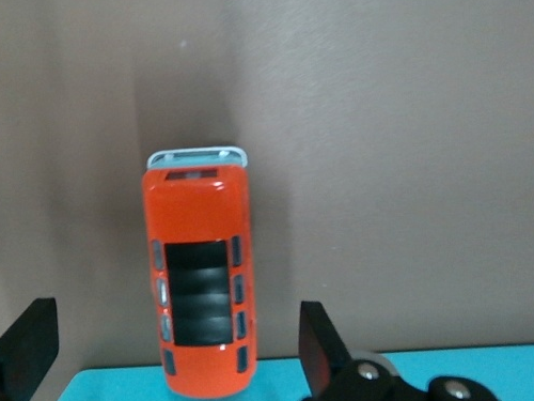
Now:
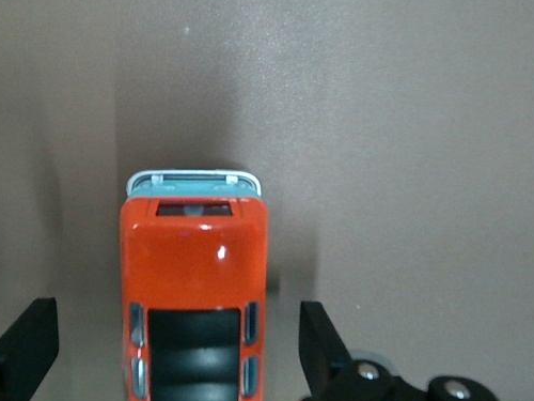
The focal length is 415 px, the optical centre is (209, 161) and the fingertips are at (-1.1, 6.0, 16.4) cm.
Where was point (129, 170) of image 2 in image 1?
[149, 151]
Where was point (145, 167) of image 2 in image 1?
[161, 147]
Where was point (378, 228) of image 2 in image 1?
[346, 186]
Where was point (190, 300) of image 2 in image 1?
[192, 236]
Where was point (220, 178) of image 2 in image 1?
[215, 153]
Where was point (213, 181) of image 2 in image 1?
[209, 155]
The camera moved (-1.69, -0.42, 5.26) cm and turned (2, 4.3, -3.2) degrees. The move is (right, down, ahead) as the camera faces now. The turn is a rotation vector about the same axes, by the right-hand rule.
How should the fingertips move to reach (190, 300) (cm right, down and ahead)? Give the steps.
Match in image 1: (192, 236)
Lens distortion: small
With the camera's turn undone = (192, 236) rotated by (-2, -4.3, 3.2) degrees = (156, 250)
Shift in y = 250 − 300 = -50 px
Pixels from centre = 250 − 161 = 89 px
Depth = (focal length × move down − pixels from centre × move ahead) / shift = (415 × (-0.42) − 89 × 5.26) / (-50) = (-174.3 − 468.14) / (-50) = -642.44 / (-50) = 12.8 cm
Right of the camera = (x − centre x) × depth / focal length = (190 − 209) × 12.8 / 415 = -0.6 cm
Down from the camera = (y − centre y) × depth / focal length = (300 − 161) × 12.8 / 415 = 4.3 cm
From the fingertips = (right, down, depth) − fingertips = (-0.6, 4.3, 12.8) − (-1.1, 6.0, 16.4) = (0.5, -1.7, -3.6) cm
If I closed now, would that point be between the fingertips? no
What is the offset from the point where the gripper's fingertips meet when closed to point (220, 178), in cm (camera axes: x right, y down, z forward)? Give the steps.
Match in image 1: (215, 153)
Lens distortion: small
With the camera's turn undone = (215, 153) rotated by (-2, -4.3, 3.2) degrees = (184, 167)
Shift in x = 184 − 220 = -36 px
Pixels from centre = 184 − 209 = -25 px
Depth = (focal length × move right − pixels from centre × move ahead) / shift = (415 × (-1.69) − (-25) × 5.26) / (-36) = (-701.35 − (-131.5)) / (-36) = -569.85 / (-36) = 15.8 cm
Right of the camera = (x − centre x) × depth / focal length = (220 − 209) × 15.8 / 415 = 0.4 cm
Down from the camera = (y − centre y) × depth / focal length = (178 − 161) × 15.8 / 415 = 0.6 cm
From the fingertips = (right, down, depth) − fingertips = (0.4, 0.6, 15.8) − (-1.1, 6.0, 16.4) = (1.5, -5.4, -0.6) cm
If I closed now, would that point be between the fingertips? no
